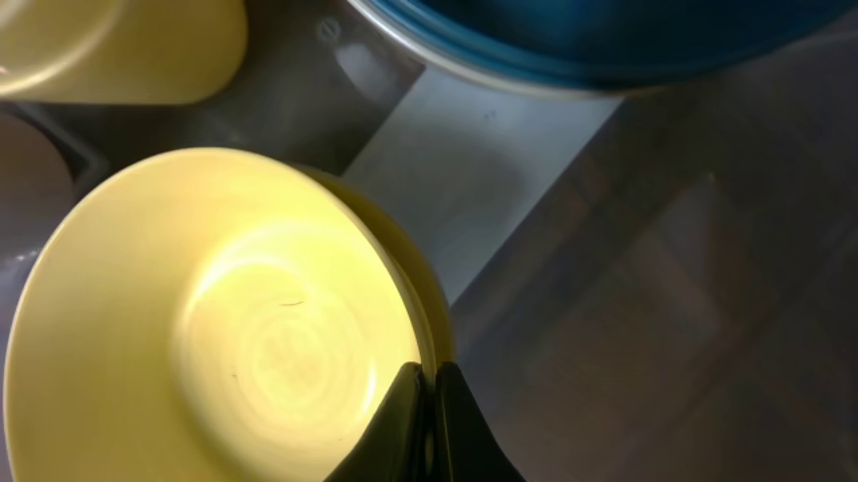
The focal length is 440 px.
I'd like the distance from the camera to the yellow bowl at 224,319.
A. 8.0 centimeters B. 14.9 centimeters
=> B
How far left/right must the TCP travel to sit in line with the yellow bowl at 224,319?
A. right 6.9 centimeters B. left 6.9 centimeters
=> B
